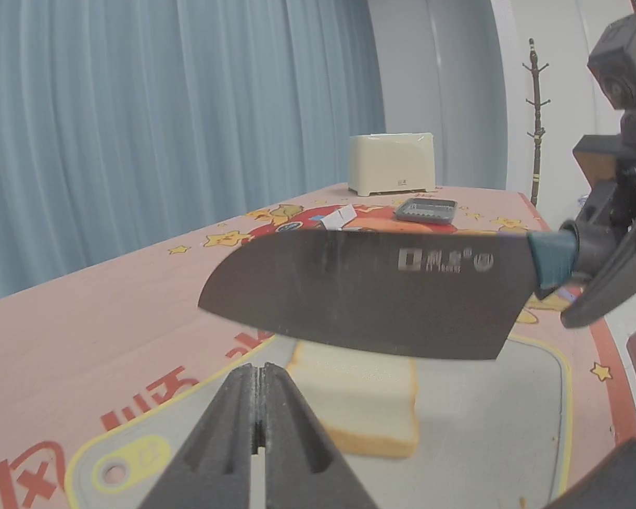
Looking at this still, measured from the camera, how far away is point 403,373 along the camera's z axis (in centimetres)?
15.3

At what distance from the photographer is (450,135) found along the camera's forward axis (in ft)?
8.115

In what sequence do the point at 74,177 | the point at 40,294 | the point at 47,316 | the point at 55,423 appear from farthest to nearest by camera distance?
1. the point at 74,177
2. the point at 40,294
3. the point at 47,316
4. the point at 55,423

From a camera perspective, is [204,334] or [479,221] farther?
[479,221]

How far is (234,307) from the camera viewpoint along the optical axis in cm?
13.7

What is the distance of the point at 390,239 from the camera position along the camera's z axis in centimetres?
11.3

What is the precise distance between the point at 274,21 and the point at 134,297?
1686 mm

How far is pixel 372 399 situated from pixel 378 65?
3.162 meters

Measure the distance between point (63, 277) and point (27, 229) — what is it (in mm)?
495

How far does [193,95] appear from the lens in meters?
0.887

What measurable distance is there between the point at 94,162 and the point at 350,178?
79.9cm

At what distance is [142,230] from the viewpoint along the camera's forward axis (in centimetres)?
85.2

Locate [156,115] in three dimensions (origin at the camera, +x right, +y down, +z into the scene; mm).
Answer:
(-570, -509, 792)

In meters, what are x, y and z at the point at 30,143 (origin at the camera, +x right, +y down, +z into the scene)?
(-0.772, -0.301, 0.435)

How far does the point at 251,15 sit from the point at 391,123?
199.0 cm

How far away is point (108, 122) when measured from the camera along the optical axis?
2.127 ft

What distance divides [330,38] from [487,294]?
2.287 meters

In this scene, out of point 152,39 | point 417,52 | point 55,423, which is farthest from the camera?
point 417,52

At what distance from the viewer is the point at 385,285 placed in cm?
11.8

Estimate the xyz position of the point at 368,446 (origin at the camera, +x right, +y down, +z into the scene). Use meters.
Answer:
(0.027, 0.088, 0.114)

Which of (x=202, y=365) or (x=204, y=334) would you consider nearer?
(x=202, y=365)

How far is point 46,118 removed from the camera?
0.476m

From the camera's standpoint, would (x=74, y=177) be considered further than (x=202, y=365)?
Yes
